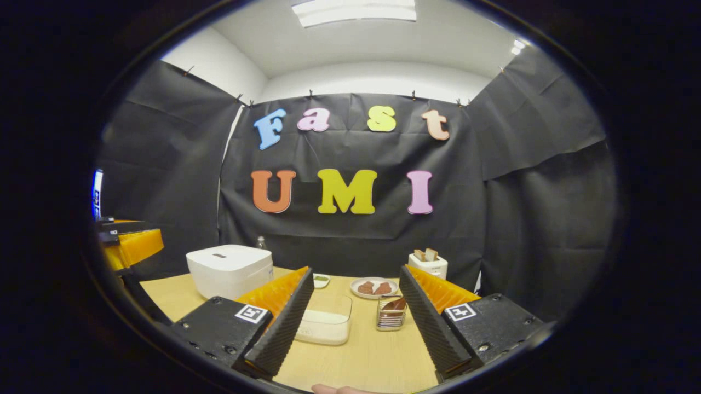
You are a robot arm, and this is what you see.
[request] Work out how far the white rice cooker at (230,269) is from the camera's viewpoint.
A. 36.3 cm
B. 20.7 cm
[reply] A
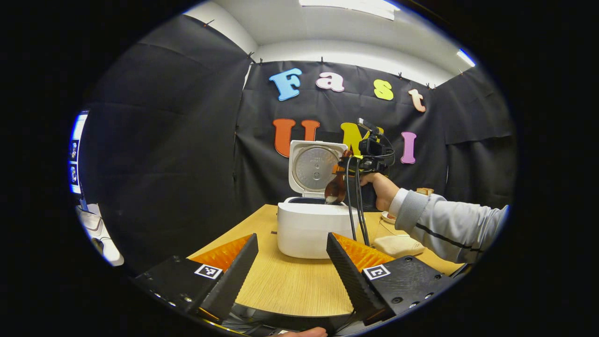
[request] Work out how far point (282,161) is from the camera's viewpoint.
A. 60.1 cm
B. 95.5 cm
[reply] B
